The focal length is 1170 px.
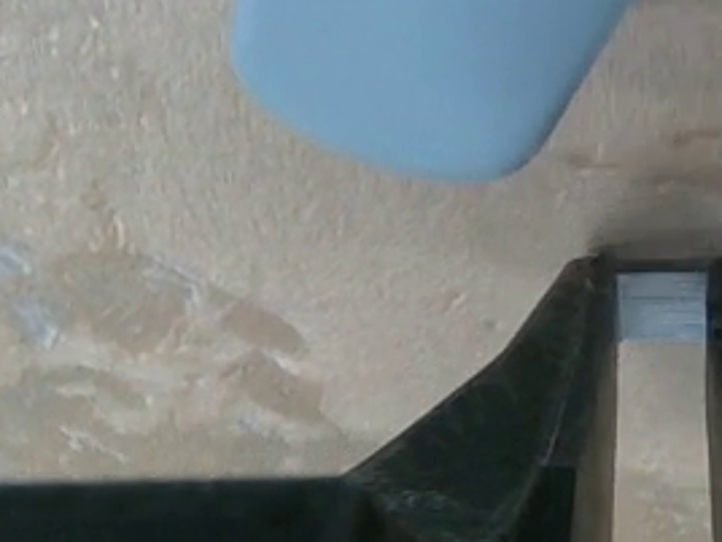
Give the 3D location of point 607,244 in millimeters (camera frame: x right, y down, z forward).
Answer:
(31, -3, 147)

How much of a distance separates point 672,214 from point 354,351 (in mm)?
51

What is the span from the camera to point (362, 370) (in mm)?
172

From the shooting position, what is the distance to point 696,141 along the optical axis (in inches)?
5.28

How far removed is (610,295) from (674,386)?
3.8 cm

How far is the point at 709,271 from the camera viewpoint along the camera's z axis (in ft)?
0.459

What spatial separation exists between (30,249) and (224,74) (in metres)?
0.042

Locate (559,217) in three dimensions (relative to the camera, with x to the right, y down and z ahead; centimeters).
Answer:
(2.5, -0.7, 14.6)

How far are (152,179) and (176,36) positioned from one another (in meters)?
0.022

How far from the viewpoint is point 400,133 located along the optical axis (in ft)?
0.316

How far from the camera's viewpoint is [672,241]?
0.475 ft

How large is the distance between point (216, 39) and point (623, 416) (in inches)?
3.03

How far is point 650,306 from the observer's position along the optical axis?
0.148 metres

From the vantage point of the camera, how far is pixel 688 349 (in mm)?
157

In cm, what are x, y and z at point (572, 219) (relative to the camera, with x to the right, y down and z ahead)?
(2.6, -0.6, 14.6)

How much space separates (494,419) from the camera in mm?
94

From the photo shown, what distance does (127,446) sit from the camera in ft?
0.631
